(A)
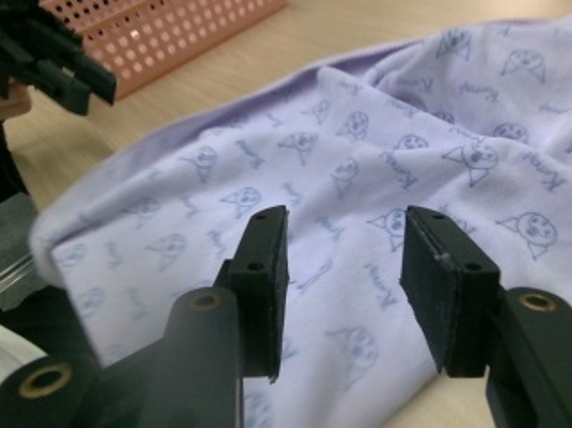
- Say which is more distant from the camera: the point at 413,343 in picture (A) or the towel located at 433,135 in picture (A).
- the towel located at 433,135 in picture (A)
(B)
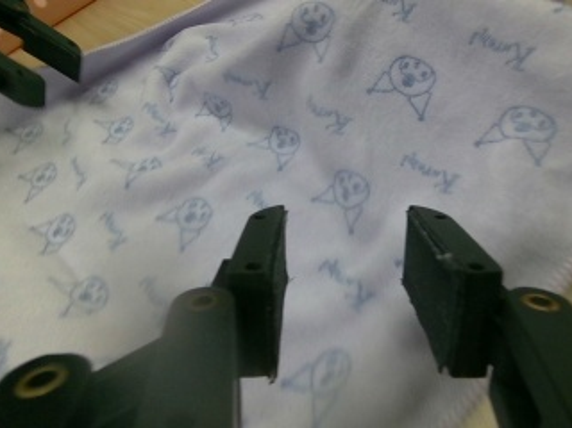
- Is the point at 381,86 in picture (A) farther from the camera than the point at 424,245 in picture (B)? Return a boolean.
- true
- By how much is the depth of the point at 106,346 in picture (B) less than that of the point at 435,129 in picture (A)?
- 112 millimeters
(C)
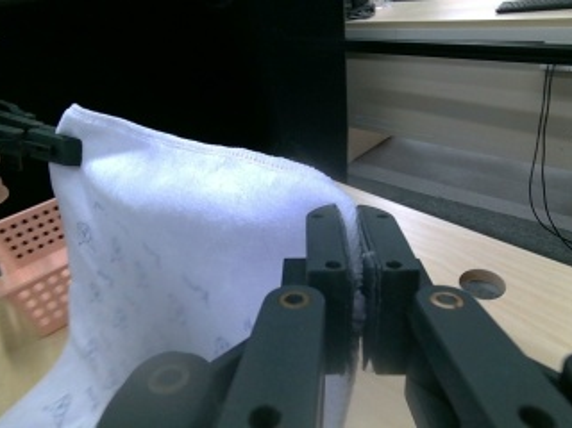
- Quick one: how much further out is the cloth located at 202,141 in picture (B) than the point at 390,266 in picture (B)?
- ~74 millimeters
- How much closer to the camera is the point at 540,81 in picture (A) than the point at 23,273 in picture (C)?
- 329 millimeters
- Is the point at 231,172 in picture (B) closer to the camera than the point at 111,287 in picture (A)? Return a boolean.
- true
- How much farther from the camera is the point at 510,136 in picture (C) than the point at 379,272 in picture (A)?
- 1179 millimeters
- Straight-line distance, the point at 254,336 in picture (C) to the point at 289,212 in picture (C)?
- ~76 millimeters
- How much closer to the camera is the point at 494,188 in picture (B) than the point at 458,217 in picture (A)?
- 69 millimeters
